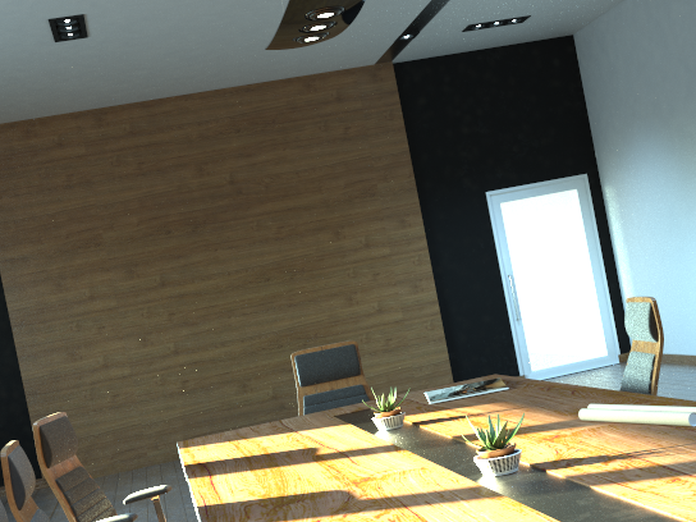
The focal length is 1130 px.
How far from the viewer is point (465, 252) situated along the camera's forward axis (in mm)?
12465

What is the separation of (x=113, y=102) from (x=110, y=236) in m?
1.35

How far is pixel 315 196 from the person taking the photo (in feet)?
39.7

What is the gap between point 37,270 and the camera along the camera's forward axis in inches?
454

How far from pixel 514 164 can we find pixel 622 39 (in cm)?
179

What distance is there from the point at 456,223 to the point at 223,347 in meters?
2.89

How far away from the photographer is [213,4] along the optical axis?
8683 mm

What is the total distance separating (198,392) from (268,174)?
7.86ft

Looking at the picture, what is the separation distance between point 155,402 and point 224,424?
0.75 meters

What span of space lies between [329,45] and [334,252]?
2.29 m

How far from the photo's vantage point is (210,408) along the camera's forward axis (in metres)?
11.8

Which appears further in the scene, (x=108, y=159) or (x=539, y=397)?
(x=108, y=159)

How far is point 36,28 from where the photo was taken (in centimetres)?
841

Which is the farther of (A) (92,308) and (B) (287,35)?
(A) (92,308)

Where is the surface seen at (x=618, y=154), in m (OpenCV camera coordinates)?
(2.90, -1.14, 12.23)

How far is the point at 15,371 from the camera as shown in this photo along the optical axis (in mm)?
11537

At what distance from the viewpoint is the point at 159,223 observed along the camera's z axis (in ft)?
38.7

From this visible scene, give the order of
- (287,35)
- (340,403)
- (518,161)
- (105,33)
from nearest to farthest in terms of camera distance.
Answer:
(287,35) → (340,403) → (105,33) → (518,161)

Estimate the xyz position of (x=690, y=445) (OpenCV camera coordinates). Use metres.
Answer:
(0.98, 0.53, 3.21)

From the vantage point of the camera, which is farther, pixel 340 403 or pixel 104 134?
pixel 104 134

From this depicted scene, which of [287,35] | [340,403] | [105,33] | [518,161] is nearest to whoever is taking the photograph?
[287,35]

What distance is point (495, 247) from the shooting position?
12.5 m

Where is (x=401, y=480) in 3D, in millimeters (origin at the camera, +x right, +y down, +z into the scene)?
(168, 694, 3548)
